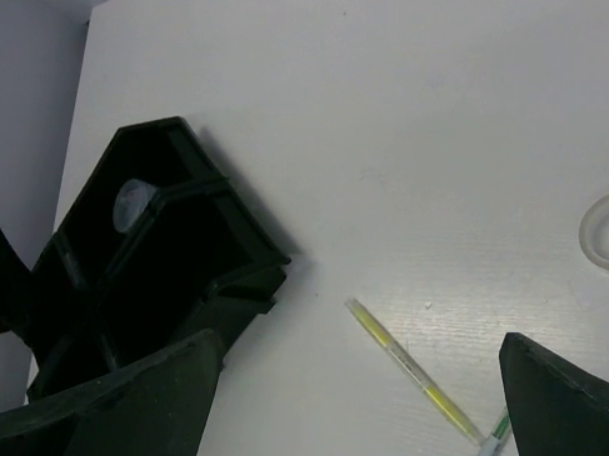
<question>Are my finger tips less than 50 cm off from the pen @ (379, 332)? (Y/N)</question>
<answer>Y</answer>
